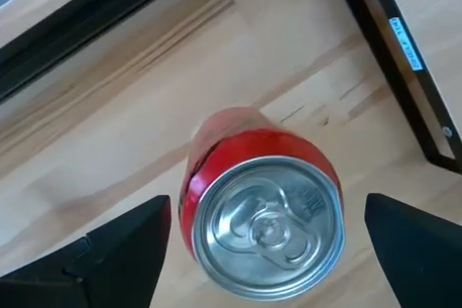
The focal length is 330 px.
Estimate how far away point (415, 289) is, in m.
0.082
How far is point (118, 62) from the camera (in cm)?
20.9
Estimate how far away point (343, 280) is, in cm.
26.0
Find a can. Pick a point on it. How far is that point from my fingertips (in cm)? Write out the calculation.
Where the fingertips would meet: at (271, 210), depth ≈ 11.0 cm
Can: at (260, 205), depth ≈ 10.6 cm
Ahead = object depth - fingertip depth = 10.6 - 11.0 = -0.4 cm
Right of the fingertips ≈ -0.4 cm
Down from the fingertips ≈ -0.2 cm
Total distance = √(ahead² + right² + down²) = √((-0.4)² + (-0.4)² + (-0.2)²) = 0.6 cm
